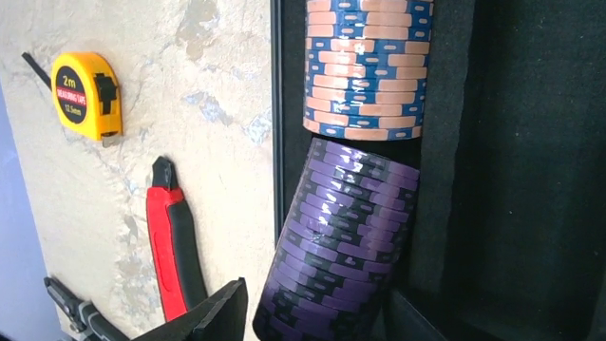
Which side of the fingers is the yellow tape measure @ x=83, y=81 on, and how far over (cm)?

Left 15.5 centimeters

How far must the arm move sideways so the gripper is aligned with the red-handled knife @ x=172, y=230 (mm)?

Left 94 millimeters

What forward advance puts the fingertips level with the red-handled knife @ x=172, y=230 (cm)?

9.7 centimeters

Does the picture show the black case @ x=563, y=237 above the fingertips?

Yes

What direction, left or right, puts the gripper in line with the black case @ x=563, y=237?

Right

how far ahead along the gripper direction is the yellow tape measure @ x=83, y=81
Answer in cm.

16.8 centimeters

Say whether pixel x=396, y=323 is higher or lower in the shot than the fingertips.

Lower

